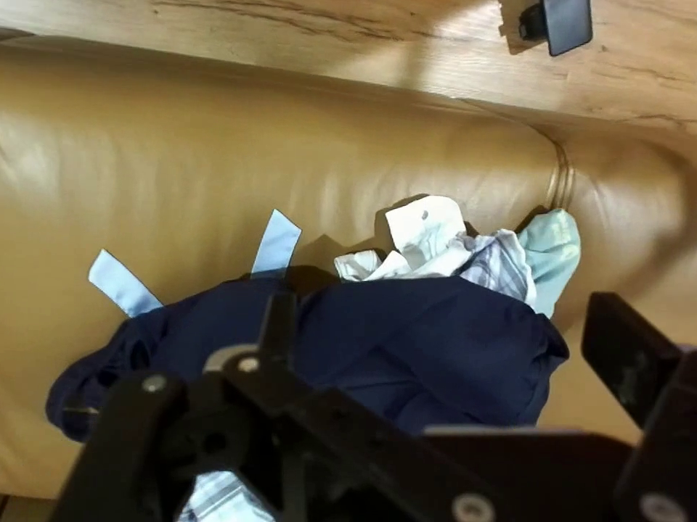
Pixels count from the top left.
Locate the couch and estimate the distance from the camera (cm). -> column 166, row 145, 46.0 cm
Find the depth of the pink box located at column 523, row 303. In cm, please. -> No pink box in view, so I can't say.
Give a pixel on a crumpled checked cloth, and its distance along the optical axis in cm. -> column 491, row 263, 48.6 cm
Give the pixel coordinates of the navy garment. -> column 428, row 349
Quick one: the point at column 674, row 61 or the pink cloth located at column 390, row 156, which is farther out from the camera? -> I can't answer that: there isn't a pink cloth in the photo.
